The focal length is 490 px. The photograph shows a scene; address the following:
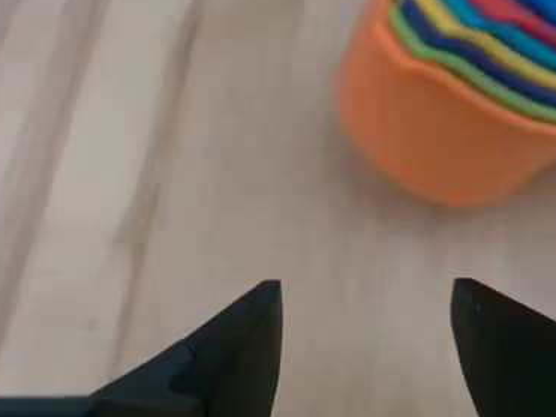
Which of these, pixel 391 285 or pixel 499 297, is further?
pixel 391 285

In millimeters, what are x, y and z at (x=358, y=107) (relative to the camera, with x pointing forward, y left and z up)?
(152, -26, 32)

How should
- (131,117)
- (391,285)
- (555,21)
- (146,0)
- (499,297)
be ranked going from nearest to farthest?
1. (499,297)
2. (555,21)
3. (391,285)
4. (131,117)
5. (146,0)

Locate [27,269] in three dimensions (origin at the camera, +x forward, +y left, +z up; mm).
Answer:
(199, 99, -24)

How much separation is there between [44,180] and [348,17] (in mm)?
150

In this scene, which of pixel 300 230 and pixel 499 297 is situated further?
pixel 300 230

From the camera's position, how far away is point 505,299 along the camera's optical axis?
0.291ft

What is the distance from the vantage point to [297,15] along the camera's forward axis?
22.2 centimetres

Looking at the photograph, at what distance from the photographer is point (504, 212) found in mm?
178

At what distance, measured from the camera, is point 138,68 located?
0.23 m

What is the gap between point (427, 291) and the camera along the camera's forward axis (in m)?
0.17

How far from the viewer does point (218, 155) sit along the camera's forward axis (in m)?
0.20

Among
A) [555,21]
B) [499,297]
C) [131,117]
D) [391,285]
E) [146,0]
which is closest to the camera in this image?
[499,297]

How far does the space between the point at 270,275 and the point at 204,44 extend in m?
0.11

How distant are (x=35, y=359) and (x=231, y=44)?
0.15 meters

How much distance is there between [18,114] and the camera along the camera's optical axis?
0.23 meters

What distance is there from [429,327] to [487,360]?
0.290 ft

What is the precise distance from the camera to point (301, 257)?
184 mm

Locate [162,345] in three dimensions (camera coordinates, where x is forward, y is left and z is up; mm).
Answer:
(181, 42, -51)

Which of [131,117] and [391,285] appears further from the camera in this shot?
[131,117]

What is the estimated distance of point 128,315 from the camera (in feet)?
0.61

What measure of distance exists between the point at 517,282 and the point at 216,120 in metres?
0.14

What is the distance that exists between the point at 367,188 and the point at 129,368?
0.367ft
